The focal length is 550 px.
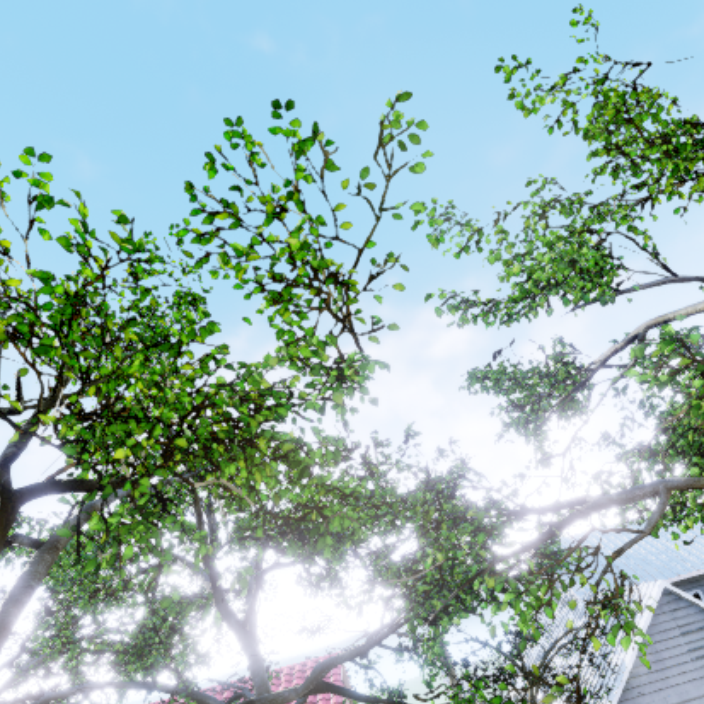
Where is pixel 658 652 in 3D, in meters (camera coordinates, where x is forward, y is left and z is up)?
(16.62, -9.96, -9.72)

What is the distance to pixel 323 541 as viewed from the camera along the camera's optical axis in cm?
495

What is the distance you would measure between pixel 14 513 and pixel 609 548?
29517 mm

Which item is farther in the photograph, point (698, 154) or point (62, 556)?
point (62, 556)

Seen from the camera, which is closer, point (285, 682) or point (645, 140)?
point (645, 140)

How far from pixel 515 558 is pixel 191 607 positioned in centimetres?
335

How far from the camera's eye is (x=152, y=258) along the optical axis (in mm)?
4767

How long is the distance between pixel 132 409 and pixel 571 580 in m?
5.29

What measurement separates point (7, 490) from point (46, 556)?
1.72 metres

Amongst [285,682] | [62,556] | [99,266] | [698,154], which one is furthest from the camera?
[285,682]

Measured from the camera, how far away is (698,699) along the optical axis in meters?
15.9

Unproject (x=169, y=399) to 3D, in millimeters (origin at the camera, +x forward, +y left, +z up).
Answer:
(5557, 1777, -484)

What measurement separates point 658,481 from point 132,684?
13746 millimetres

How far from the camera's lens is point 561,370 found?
11.9 metres

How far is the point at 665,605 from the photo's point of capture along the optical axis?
17206mm

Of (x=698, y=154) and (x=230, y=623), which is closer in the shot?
(x=698, y=154)

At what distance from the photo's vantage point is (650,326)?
11.0 meters

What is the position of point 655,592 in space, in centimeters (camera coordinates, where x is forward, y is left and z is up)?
(1726, -1019, -806)

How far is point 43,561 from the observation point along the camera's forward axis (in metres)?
7.17

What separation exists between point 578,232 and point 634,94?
258cm

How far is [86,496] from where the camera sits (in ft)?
18.8

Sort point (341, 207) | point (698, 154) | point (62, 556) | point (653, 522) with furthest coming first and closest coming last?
point (62, 556), point (698, 154), point (653, 522), point (341, 207)

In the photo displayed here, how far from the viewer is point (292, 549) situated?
192 inches
